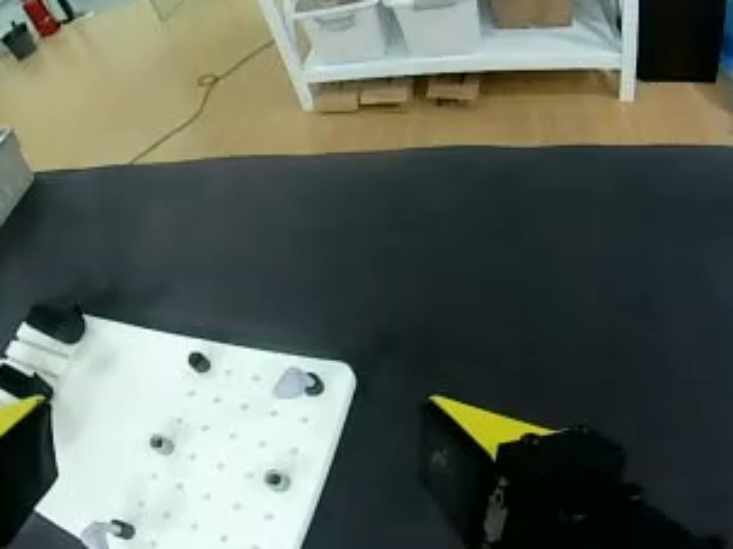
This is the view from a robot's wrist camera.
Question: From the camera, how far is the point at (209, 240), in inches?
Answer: 15.6

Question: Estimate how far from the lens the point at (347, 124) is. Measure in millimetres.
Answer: 1687

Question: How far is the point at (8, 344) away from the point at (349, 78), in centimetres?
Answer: 150.3

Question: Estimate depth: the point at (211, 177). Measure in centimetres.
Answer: 44.7

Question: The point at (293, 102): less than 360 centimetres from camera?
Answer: Yes.

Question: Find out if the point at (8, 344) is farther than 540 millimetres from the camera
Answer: No.

